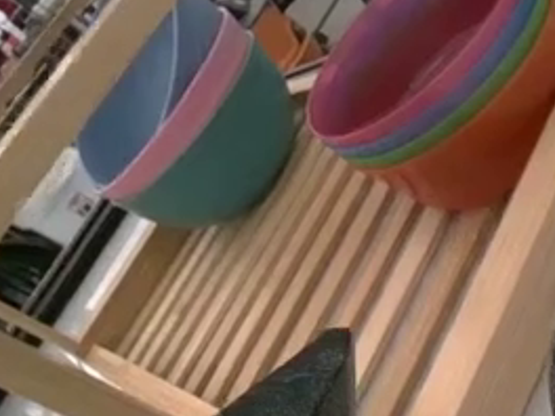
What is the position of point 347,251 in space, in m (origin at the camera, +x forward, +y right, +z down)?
(0.349, 0.037, 0.022)

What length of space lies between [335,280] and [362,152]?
0.10m

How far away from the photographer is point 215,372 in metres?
0.38

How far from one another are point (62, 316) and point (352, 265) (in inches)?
17.65

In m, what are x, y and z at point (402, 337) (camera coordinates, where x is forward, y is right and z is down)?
(0.284, 0.054, 0.055)

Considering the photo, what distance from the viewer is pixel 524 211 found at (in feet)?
0.74

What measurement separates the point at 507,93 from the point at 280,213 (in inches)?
8.76

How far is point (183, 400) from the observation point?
35.4 centimetres

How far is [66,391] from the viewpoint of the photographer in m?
0.15

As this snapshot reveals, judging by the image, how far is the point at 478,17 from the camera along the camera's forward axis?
306 mm

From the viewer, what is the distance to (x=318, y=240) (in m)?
0.38

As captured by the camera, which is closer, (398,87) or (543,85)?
(543,85)

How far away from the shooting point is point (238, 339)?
0.38m

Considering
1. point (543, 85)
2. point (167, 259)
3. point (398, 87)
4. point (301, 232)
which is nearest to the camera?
point (543, 85)

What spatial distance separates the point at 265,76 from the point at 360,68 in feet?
0.45

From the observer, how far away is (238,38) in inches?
17.64

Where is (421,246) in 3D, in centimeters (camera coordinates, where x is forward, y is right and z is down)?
(30.1, 6.5, 1.8)

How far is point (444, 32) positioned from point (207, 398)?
0.22 meters

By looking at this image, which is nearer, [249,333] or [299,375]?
[299,375]

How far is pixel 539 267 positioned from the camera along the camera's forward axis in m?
0.21

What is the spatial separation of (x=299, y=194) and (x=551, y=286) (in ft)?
0.77

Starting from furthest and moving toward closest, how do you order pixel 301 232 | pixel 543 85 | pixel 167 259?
pixel 167 259
pixel 301 232
pixel 543 85

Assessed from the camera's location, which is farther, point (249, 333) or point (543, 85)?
point (249, 333)
